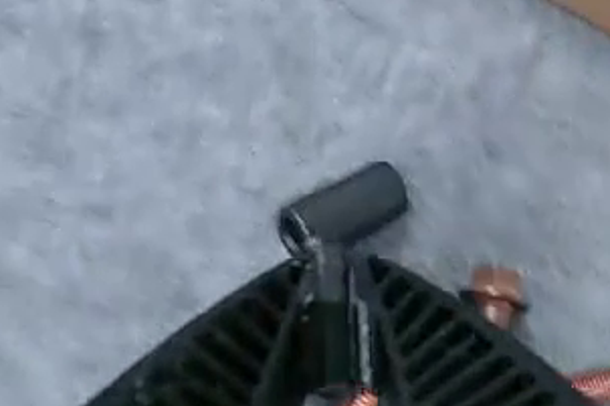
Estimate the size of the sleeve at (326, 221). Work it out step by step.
True size: about 3.8 cm
Edges: (283, 242), (405, 184)
Size in the image = sqrt((405 - 283)^2 + (242 - 184)^2) = 135 px
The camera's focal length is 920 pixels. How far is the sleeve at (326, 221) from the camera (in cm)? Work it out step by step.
Distance from the camera = focal length * true size / size in the image = 920 * 3.8 / 135 = 25.9 cm
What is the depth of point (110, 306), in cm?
23.6
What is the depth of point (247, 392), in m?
0.102
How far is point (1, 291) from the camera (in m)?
0.229
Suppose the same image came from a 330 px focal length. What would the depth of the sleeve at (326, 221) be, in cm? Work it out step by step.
Distance from the camera = focal length * true size / size in the image = 330 * 3.8 / 135 = 9.3 cm
